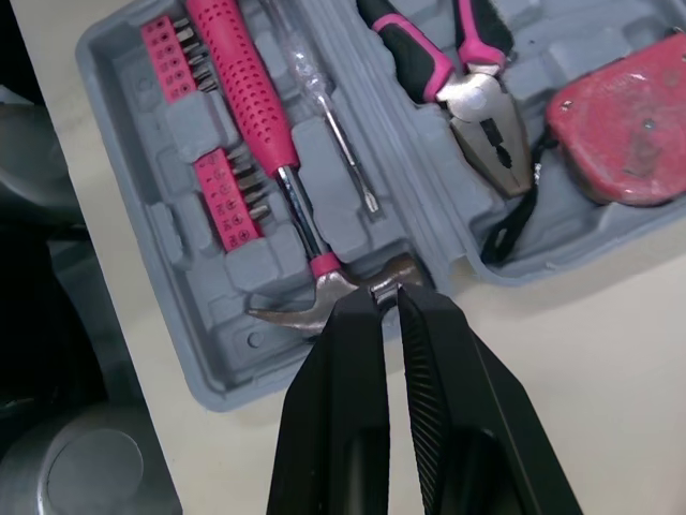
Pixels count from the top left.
(1) If you measured from the camera, would point (362,351) or point (472,155) be closer? Format: JSON
Solution: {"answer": "point (362,351)"}
(2) Could you estimate how far point (207,79) is from the camera in centimeters? Format: JSON
Solution: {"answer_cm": 20}
(3) checking depth order, the hammer at pixel (288,192) or point (445,333) nearer the camera? Format: JSON
Solution: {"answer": "point (445,333)"}
